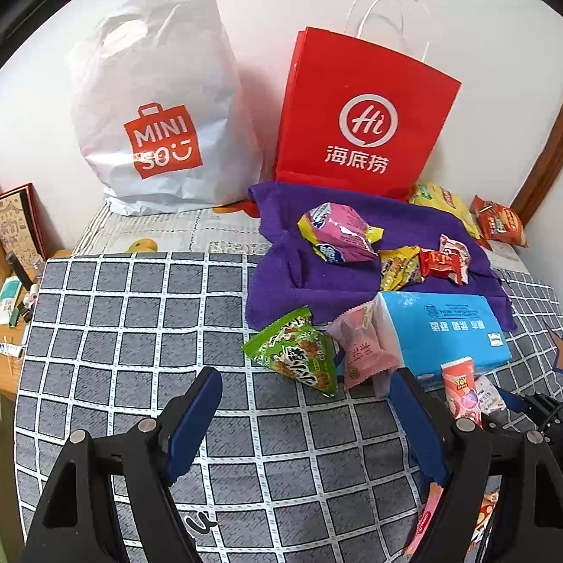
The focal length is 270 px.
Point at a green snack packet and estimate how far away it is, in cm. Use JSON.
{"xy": [295, 357], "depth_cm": 20.2}
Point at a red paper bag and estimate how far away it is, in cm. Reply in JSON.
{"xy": [367, 117], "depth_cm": 29.7}
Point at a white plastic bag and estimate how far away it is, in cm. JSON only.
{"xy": [154, 121], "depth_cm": 21.7}
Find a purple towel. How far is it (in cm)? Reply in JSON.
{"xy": [310, 281], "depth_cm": 29.5}
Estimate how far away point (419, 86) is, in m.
0.250
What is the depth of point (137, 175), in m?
0.265
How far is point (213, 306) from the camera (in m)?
0.249
